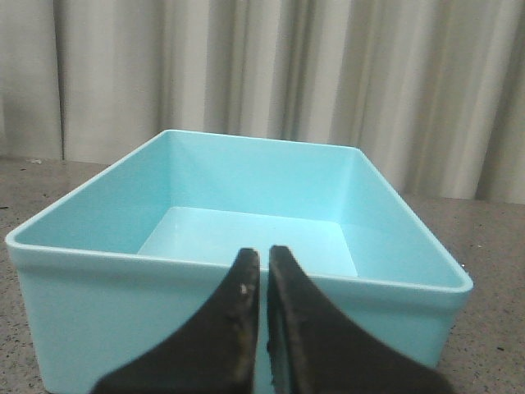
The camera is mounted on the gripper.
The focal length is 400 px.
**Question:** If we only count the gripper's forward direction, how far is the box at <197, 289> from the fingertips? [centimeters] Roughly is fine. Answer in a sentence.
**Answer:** Depth-wise, along the approach, the box at <197, 289> lies in front of the fingers by 8 centimetres.

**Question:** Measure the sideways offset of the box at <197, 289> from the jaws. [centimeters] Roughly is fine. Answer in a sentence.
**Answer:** Laterally, the box at <197, 289> lies away from the gripper tips by 3 centimetres left.

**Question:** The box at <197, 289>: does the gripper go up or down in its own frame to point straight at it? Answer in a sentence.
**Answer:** In the gripper's frame, pointing straight at the box at <197, 289> requires the gripper to move down.

